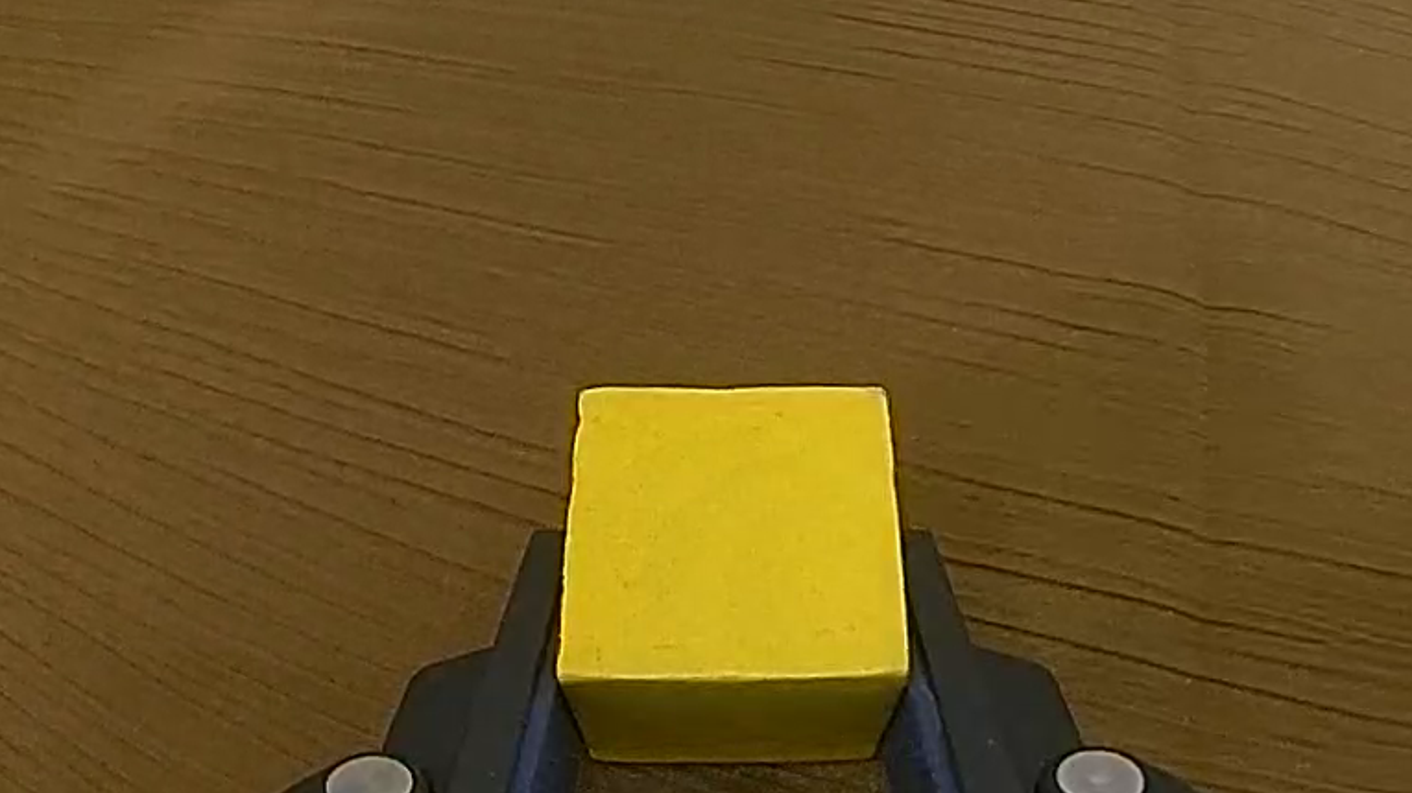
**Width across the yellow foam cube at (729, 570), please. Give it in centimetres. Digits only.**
3.1

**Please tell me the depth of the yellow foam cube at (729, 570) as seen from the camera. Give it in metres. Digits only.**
0.102

